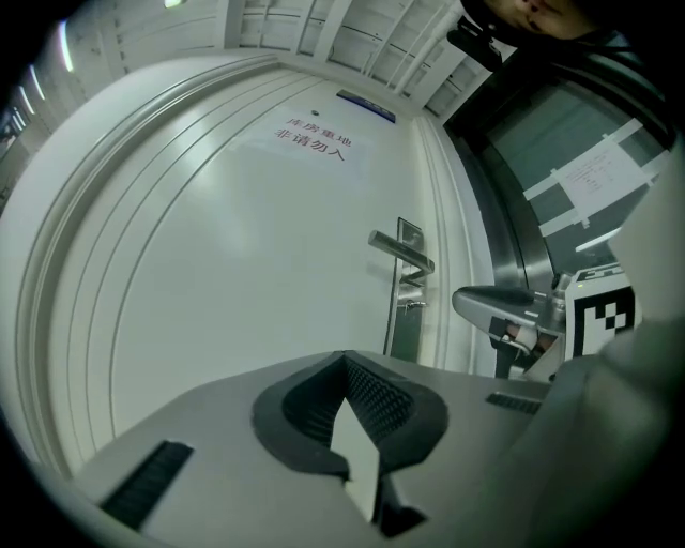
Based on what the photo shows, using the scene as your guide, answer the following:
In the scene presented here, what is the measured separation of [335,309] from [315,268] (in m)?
0.072

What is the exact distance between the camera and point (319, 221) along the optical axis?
0.277 meters

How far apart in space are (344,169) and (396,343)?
1.242 ft

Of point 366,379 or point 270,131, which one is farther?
point 270,131

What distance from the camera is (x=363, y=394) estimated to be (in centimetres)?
8.1

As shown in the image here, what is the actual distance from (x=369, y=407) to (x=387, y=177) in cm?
46.4

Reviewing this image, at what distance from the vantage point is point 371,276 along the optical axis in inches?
11.11

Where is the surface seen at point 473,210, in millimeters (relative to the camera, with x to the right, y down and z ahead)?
(461, -221, 465)

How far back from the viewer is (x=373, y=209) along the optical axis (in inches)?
12.98

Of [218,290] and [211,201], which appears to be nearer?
[218,290]

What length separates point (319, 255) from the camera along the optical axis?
0.259 meters

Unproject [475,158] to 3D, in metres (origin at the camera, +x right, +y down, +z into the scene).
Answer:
(0.648, -0.560, 0.564)

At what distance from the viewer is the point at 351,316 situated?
0.819 ft

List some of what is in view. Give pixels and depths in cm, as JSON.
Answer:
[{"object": "lock plate", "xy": [407, 311], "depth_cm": 27.7}]

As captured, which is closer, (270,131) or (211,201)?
(211,201)

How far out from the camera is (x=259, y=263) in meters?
0.223

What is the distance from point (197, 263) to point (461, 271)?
1.617 ft

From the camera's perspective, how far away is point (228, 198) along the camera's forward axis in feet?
0.753
